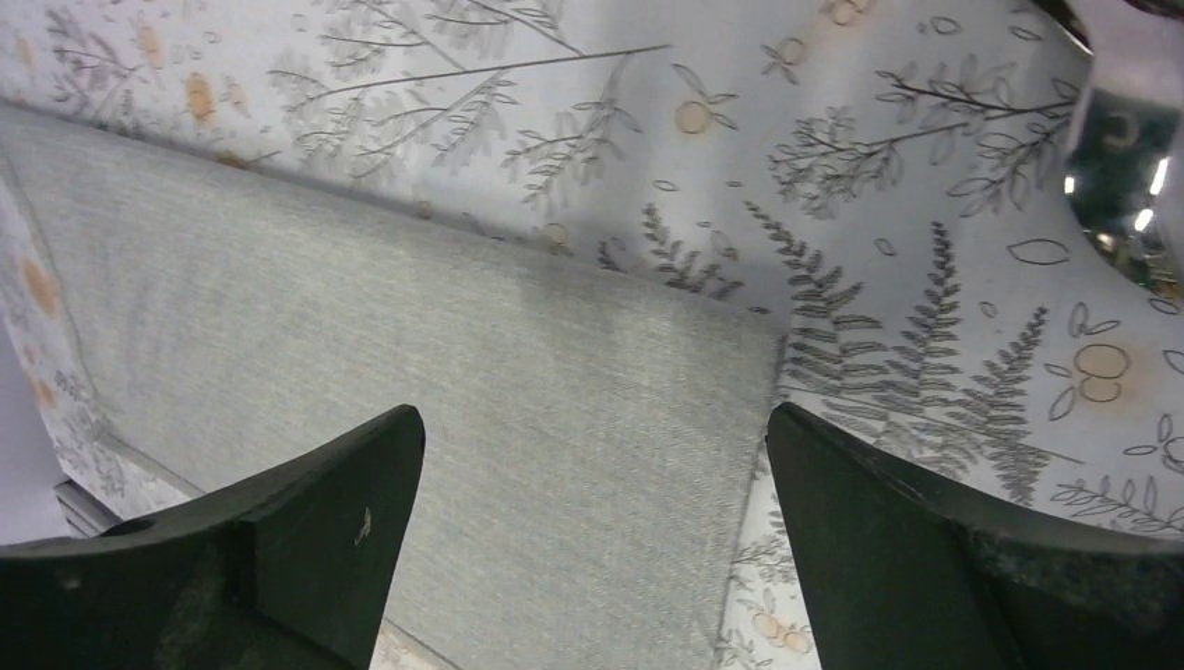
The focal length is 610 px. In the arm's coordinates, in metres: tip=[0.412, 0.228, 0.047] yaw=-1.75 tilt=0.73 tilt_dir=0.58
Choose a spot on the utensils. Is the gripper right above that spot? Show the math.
Utensils: pixel (1117, 154)
Where the gripper would land: (667, 359)
Gap right in the image ~ 0.092 m
Gap up in the image ~ 0.062 m
Image right, in the arm's axes = (cos(yaw), sin(yaw)) = (cos(-1.75), sin(-1.75)) = (-0.178, -0.984)
Image up, in the arm's axes = (-sin(yaw), cos(yaw)) = (0.984, -0.178)
Move = gap right * image right + gap up * image up = 0.092 * (-0.178, -0.984) + 0.062 * (0.984, -0.178) = (0.045, -0.102) m
Target = tip + move = (0.412, 0.228) + (0.045, -0.102) = (0.457, 0.126) m
Length of the move = sqrt(0.045**2 + (-0.102)**2) = 0.111 m
Lined up (within 0.02 m)? 0.111 >= 0.02, so no
